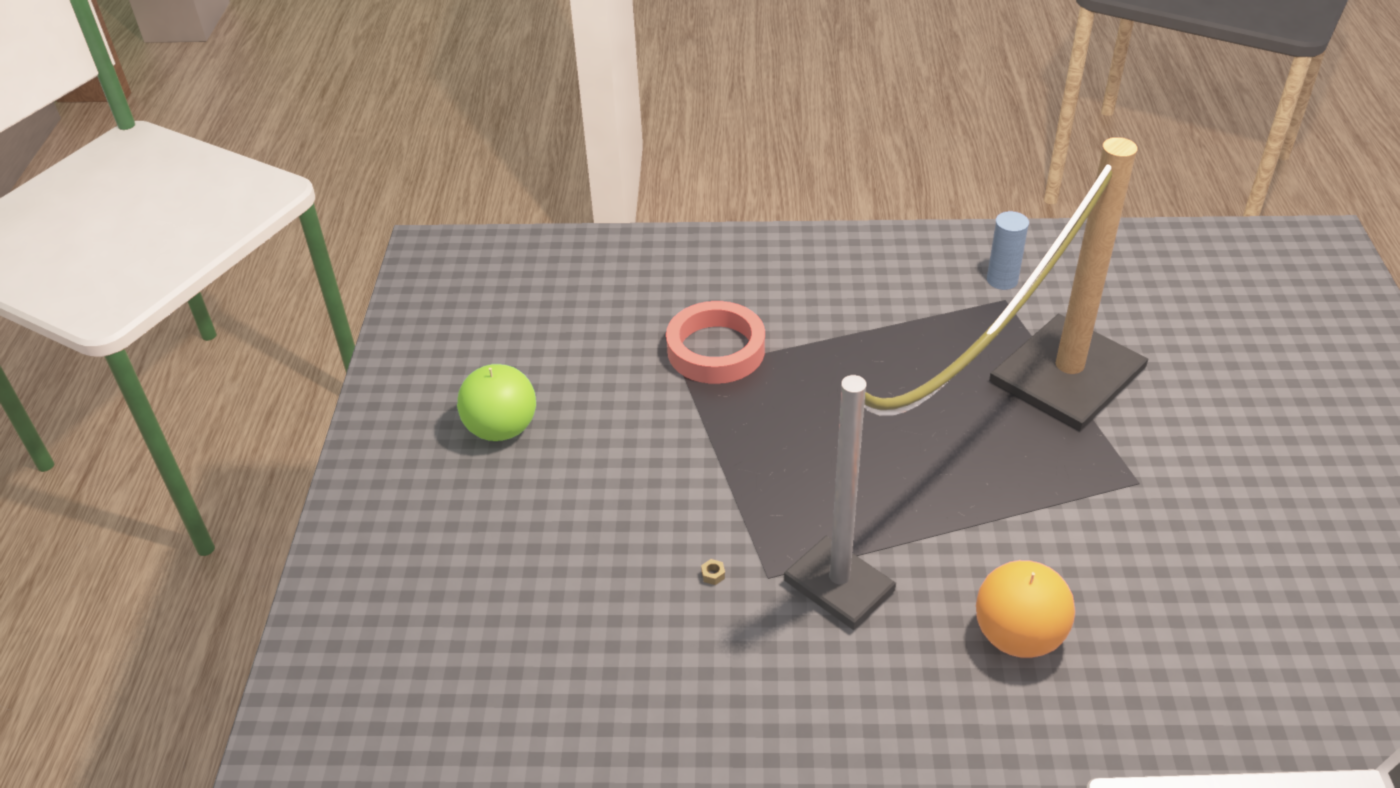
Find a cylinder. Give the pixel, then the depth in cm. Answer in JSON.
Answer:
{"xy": [1007, 250], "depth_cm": 138.2}

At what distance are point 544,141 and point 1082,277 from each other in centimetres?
186.6

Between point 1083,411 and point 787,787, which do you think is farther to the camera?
point 1083,411

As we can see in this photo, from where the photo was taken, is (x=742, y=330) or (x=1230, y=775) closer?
(x=1230, y=775)

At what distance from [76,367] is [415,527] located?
1490 mm

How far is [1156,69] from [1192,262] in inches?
69.80

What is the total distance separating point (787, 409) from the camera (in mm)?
1293

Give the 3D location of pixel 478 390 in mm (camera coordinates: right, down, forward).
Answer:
(-212, -3, 1232)

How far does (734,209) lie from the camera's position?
8.778ft

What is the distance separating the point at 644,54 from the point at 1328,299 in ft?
6.778

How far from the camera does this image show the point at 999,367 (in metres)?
1.306

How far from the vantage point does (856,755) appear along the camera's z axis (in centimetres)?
101.5

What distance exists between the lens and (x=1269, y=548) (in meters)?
1.150

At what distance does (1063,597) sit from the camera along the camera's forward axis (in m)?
1.040

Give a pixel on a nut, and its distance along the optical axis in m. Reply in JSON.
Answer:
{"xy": [713, 577], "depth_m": 1.133}

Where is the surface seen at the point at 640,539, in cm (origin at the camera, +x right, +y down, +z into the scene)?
(-5.4, 13.3, 118.0)

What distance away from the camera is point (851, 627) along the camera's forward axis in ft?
3.597

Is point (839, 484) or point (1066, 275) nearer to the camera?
point (839, 484)

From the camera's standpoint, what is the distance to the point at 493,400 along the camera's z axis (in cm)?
122.7
